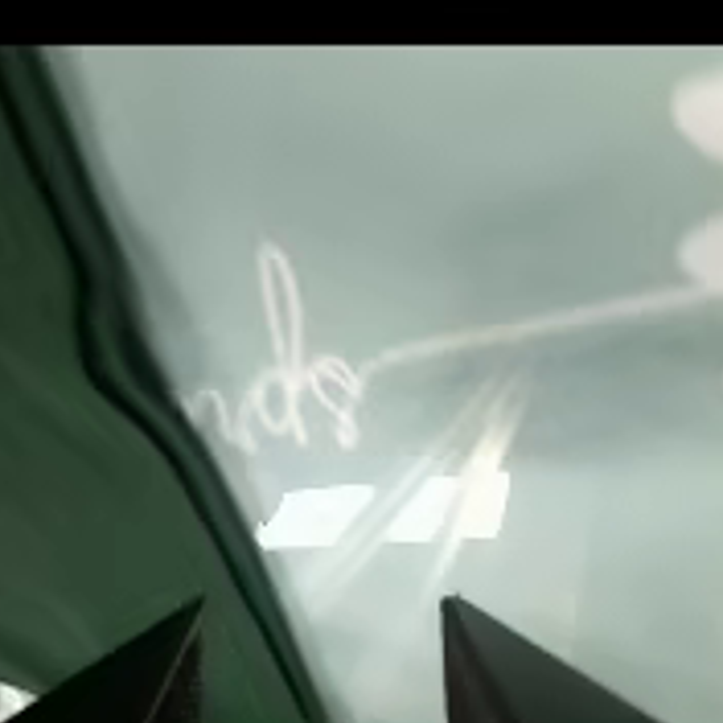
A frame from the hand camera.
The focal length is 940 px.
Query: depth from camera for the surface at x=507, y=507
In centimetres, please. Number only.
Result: 19.7
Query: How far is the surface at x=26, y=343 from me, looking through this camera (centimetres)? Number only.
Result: 25.3
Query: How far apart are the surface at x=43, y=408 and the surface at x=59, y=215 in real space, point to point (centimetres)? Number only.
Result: 7.0
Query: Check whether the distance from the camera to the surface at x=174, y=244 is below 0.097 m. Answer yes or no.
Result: no
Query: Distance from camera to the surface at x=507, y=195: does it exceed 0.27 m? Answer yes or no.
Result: no
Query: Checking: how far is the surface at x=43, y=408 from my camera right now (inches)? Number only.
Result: 10.4
